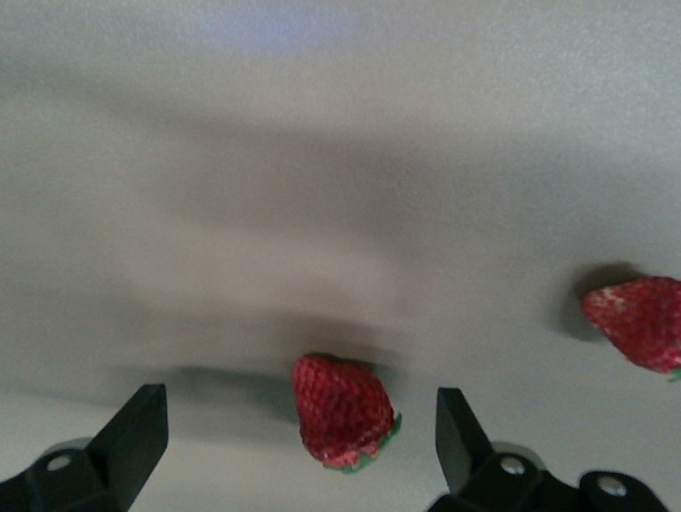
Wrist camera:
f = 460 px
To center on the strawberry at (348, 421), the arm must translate right.
